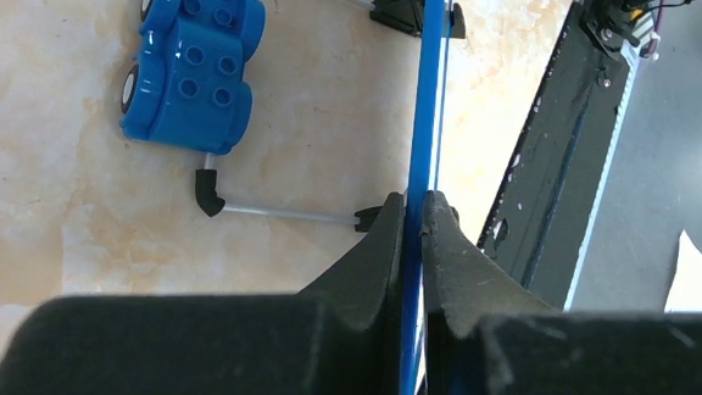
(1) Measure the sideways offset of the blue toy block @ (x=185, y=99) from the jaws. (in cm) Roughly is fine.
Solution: left 11 centimetres
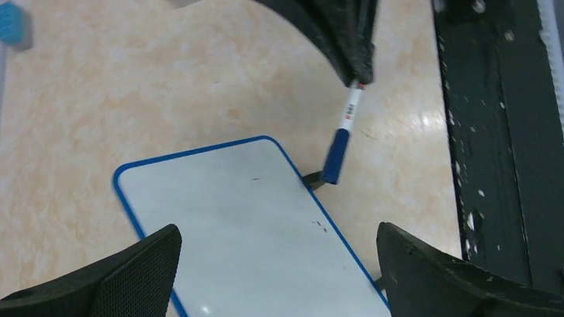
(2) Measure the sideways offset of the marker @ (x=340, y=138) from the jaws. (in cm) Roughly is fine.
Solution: right 4 centimetres
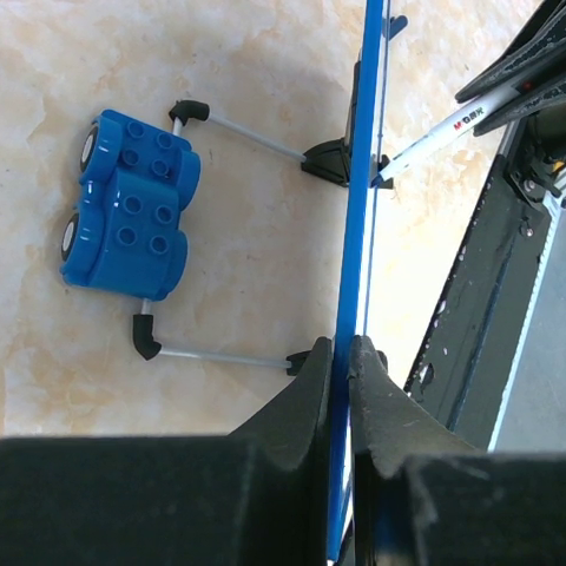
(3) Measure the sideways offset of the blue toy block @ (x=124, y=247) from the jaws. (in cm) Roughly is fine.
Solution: left 10 centimetres
